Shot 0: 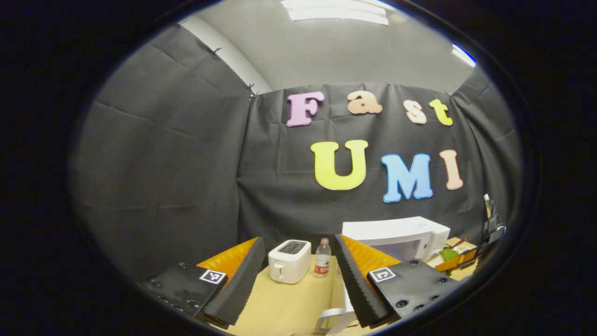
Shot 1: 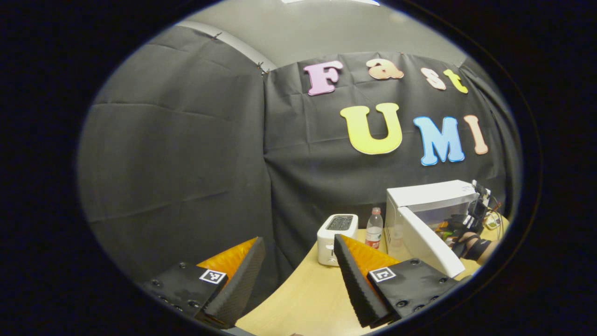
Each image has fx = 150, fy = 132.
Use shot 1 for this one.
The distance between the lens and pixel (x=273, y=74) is 105.6 cm.
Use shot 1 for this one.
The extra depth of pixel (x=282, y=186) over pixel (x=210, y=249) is 42.2 cm.
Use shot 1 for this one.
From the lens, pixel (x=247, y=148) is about 81.4 cm away.
